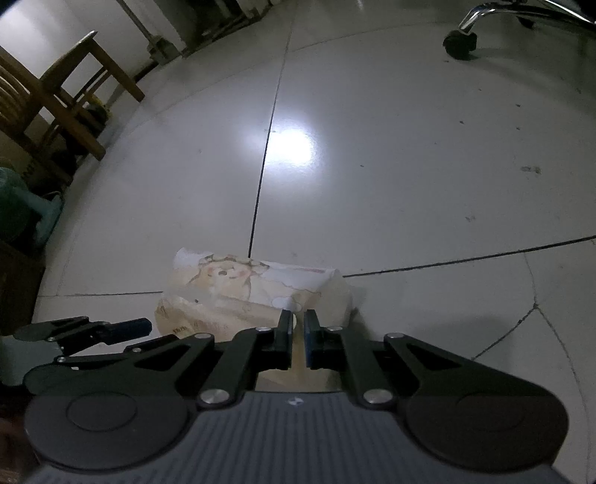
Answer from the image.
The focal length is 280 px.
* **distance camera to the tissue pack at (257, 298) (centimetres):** 15.9
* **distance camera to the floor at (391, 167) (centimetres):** 27.7
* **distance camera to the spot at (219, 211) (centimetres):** 34.8
